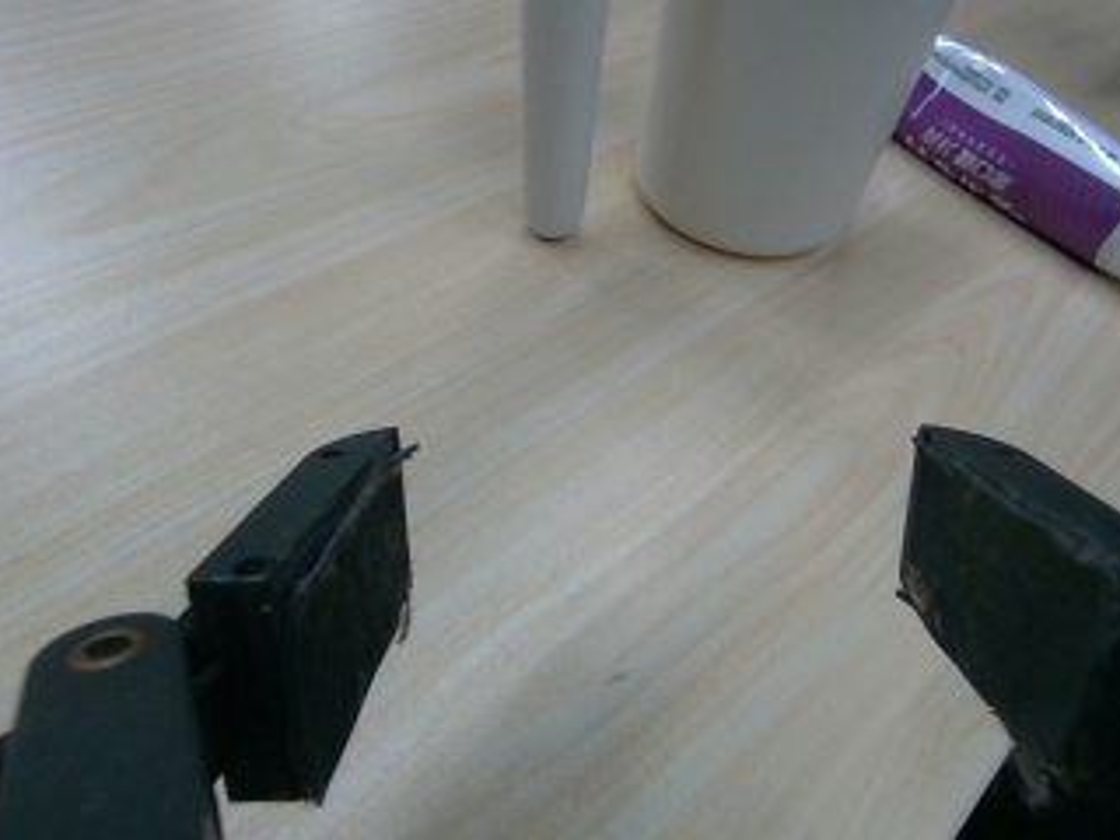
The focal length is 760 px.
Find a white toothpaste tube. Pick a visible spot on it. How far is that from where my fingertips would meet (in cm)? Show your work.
Where the fingertips would meet: at (667, 463), depth ~ 11.2 cm
White toothpaste tube: at (988, 127), depth ~ 25.2 cm
Ahead = object depth - fingertip depth = 25.2 - 11.2 = 14.0 cm
Right of the fingertips ~ 12.1 cm
Down from the fingertips ~ -10.4 cm
Straight-line distance = sqrt(ahead**2 + right**2 + down**2) = sqrt(14.0**2 + 12.1**2 + (-10.4)**2) = 21.2 cm
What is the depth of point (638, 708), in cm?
13.6
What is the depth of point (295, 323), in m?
0.188
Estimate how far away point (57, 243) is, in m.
0.197
